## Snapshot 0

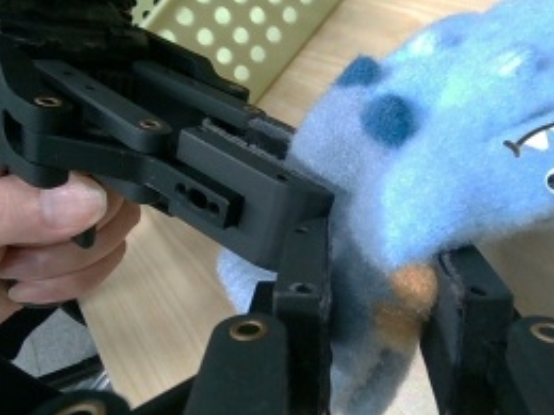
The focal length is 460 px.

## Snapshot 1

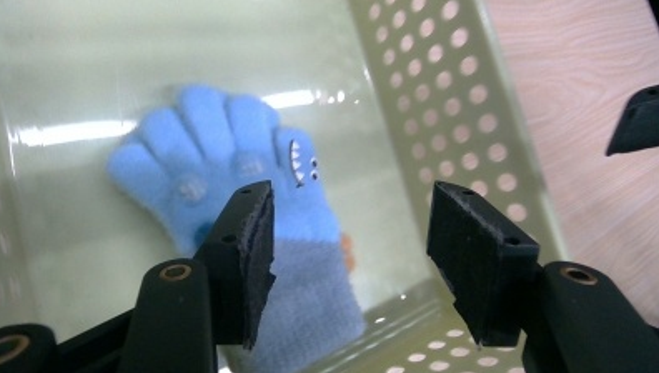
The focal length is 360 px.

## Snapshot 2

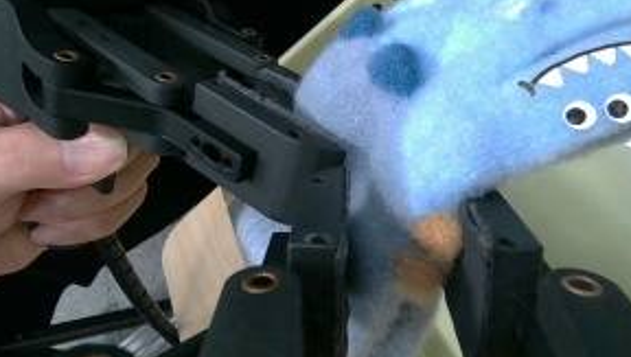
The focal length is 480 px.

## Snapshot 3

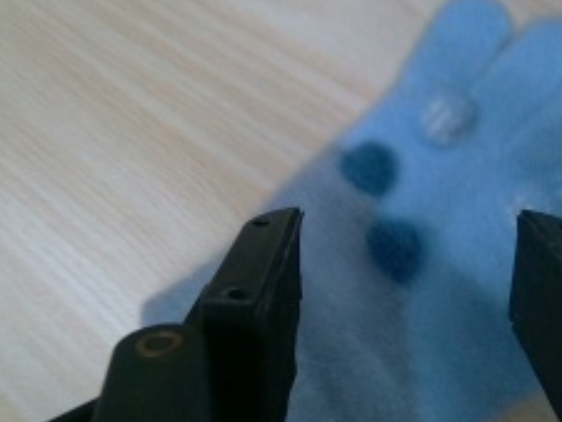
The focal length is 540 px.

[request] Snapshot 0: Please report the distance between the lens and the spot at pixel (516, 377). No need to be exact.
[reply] approx. 6 centimetres
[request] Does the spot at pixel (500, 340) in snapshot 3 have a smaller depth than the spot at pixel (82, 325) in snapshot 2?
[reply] yes
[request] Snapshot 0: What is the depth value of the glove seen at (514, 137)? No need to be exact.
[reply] approx. 8 centimetres
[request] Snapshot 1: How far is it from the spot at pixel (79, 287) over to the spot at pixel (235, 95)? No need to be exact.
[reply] approx. 11 centimetres
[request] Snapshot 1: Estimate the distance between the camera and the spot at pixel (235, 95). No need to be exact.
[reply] approx. 18 centimetres
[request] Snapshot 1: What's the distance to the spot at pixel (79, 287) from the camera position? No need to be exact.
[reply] approx. 15 centimetres
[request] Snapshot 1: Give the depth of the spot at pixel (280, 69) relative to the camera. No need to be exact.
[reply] approx. 21 centimetres
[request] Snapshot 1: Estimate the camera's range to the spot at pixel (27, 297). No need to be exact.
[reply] approx. 13 centimetres
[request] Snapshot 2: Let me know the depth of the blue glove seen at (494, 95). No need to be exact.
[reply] approx. 10 centimetres
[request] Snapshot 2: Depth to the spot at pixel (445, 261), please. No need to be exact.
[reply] approx. 10 centimetres
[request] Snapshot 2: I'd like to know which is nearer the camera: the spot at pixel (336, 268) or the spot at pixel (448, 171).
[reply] the spot at pixel (336, 268)
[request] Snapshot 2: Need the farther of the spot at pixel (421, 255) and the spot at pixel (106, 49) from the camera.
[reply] the spot at pixel (106, 49)
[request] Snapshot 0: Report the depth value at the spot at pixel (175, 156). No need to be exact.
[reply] approx. 12 centimetres
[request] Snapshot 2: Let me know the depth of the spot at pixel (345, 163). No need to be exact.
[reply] approx. 12 centimetres
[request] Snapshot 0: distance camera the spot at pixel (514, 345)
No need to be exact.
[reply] approx. 6 centimetres
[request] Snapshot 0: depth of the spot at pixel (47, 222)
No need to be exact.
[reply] approx. 14 centimetres
